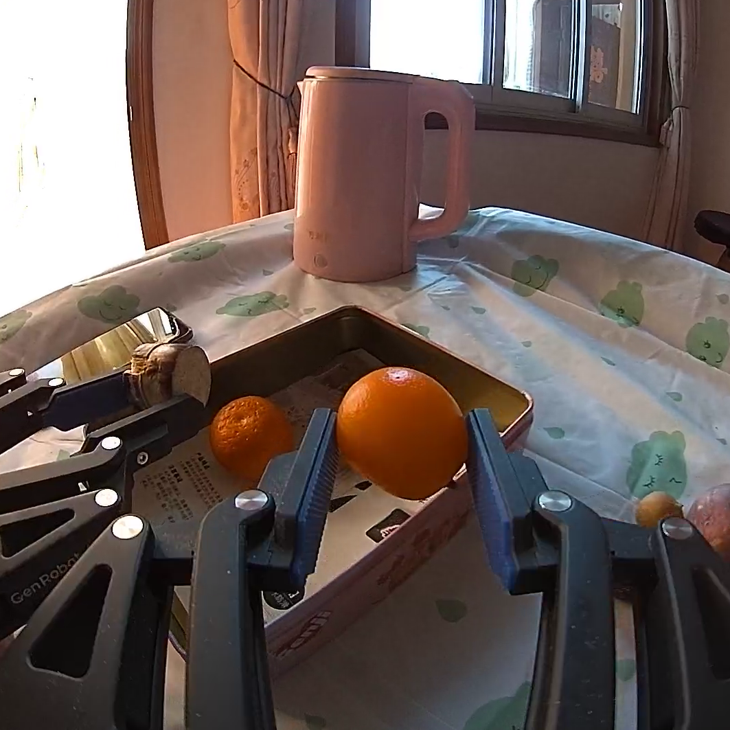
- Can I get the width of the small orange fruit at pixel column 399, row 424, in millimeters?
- 36 mm
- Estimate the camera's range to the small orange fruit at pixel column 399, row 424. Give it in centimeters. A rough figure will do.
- 10 cm
